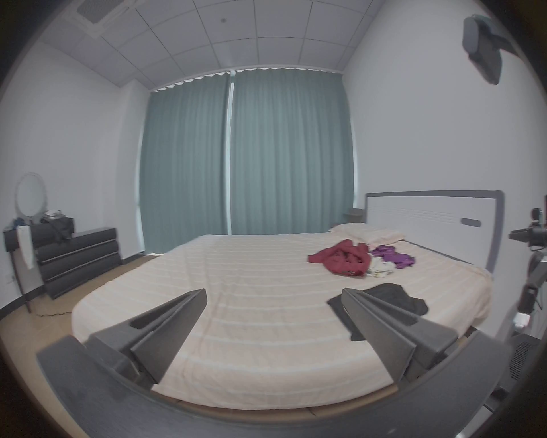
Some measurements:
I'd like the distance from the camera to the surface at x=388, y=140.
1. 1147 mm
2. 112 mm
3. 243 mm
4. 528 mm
1
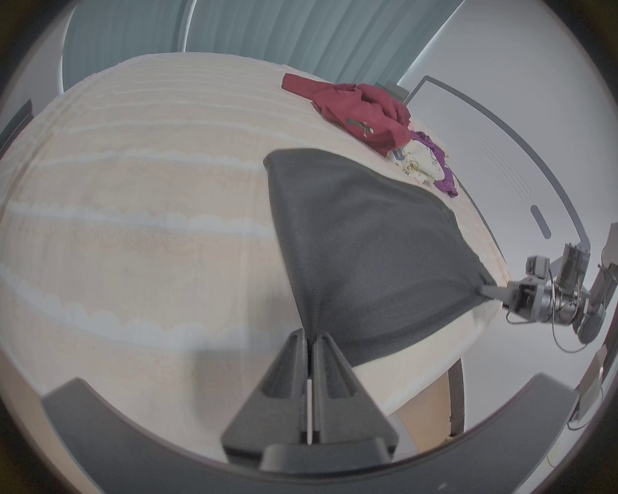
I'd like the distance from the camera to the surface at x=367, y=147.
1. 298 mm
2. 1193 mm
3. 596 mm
1
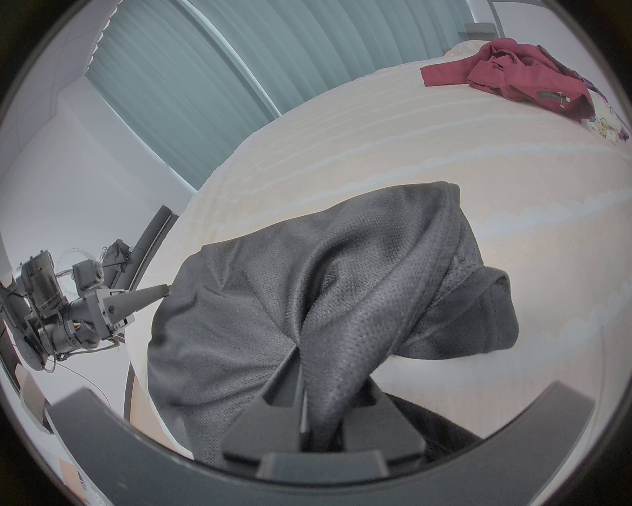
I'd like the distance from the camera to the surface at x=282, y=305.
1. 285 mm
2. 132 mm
2
